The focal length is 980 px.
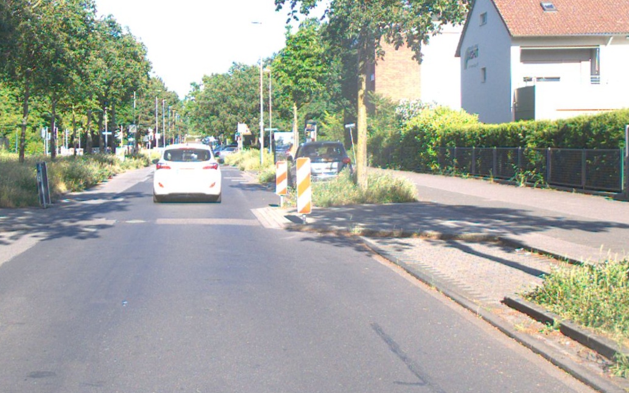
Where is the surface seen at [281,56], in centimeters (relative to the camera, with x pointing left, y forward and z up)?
(142, 4249, 579)

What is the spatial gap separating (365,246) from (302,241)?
982mm

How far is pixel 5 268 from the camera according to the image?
39.4 feet

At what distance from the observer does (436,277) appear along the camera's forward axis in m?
11.6

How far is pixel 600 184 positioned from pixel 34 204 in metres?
14.0

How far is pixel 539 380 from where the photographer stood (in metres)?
6.82

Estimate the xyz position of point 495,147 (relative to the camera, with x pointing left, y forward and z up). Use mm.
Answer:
(-5948, 33124, 1562)

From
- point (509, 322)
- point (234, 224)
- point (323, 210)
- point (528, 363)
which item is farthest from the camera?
point (323, 210)

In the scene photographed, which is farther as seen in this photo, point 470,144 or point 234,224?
point 470,144

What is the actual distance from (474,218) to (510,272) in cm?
652

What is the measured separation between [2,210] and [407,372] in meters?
16.3

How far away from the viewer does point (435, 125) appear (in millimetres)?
40702

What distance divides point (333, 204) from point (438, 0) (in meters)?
5.10

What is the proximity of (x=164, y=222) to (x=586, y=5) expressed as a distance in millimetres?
33354

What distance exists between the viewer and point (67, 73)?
137ft

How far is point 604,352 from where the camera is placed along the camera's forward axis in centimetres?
759

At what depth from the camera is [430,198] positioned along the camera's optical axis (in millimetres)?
24332

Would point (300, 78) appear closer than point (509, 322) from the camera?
No

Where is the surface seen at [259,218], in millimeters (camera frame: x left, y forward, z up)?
(1130, 20269, -426)

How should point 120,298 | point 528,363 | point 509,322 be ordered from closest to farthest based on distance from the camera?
point 528,363, point 509,322, point 120,298

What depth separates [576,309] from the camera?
8844 mm

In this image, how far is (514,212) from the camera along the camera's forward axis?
1956 cm

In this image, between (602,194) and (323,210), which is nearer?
(323,210)
